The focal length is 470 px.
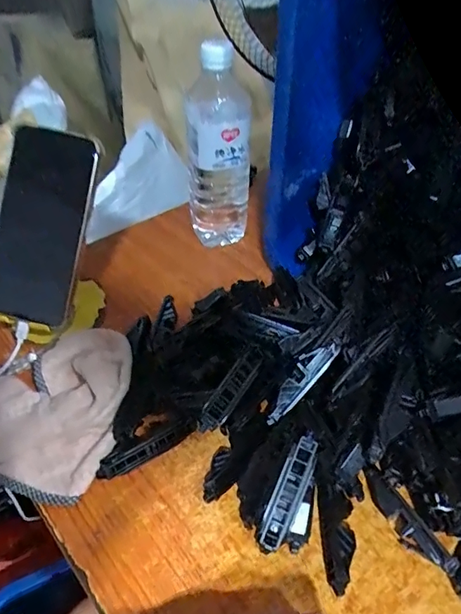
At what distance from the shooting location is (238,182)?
0.520 metres

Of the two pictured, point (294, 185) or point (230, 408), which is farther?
point (294, 185)

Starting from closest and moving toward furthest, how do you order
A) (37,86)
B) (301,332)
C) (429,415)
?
(429,415)
(301,332)
(37,86)

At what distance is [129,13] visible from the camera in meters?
1.041

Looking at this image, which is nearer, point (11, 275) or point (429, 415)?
point (429, 415)

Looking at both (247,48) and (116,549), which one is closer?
(116,549)

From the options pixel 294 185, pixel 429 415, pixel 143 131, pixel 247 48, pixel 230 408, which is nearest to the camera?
pixel 429 415

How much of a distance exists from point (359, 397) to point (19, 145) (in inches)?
13.42

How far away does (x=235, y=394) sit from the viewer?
36.6 centimetres

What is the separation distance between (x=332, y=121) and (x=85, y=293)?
30.6cm

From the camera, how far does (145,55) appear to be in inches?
39.76

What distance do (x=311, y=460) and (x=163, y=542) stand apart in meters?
0.115

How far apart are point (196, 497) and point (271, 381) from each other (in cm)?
10.6

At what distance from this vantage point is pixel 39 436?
0.348 metres

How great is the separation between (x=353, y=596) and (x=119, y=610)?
0.476 feet

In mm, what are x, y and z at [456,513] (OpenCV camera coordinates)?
(146, 134, 303)

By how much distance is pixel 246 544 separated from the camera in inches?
12.39

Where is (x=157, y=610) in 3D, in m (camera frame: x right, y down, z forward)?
(-0.045, 0.186, 0.287)

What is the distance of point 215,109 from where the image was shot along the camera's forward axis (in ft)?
1.534

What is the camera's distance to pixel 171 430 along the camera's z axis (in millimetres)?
365

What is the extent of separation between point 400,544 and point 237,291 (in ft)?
0.867

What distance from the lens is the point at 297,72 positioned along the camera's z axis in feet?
1.272

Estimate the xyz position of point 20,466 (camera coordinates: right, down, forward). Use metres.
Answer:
(-0.153, 0.117, 0.341)
